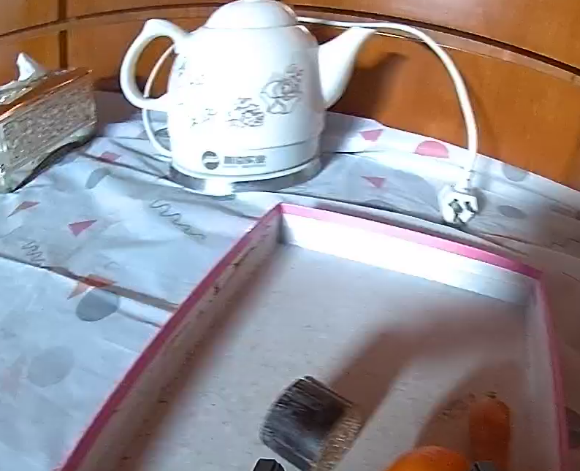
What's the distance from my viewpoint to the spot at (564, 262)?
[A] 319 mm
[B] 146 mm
A
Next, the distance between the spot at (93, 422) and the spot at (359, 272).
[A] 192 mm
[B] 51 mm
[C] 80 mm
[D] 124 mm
A
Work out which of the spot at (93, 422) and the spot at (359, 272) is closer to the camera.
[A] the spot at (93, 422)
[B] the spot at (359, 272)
A
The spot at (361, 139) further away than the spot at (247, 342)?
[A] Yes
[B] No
A
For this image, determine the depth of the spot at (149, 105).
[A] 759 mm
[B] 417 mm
B
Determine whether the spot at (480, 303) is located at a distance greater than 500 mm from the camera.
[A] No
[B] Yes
A
